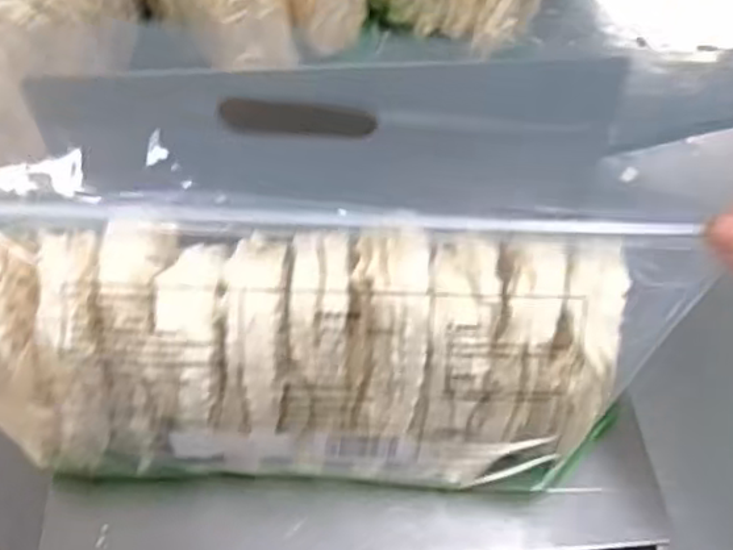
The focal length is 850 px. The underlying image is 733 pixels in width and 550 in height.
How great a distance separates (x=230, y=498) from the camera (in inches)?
18.11

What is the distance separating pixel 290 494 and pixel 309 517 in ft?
0.053

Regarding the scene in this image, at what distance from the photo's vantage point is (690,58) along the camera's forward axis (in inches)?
33.47

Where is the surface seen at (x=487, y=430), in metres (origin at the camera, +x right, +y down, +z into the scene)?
(0.059, 0.075, 0.412)

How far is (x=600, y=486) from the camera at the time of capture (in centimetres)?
47.4

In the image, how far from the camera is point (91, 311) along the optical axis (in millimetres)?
362

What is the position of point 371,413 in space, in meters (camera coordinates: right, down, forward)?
(0.003, 0.067, 0.416)

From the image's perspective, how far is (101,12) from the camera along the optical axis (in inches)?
29.25

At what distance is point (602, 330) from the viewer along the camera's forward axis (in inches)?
14.29

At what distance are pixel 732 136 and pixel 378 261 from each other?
54.1 cm

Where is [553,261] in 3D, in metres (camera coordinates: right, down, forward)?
(0.085, -0.007, 0.384)

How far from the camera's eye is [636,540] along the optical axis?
0.471 metres

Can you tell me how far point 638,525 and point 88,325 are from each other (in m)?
0.313

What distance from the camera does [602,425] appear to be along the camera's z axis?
48.5 cm

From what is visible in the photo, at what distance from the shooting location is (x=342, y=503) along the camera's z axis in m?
0.459

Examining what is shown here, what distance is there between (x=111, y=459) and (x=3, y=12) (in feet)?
1.351
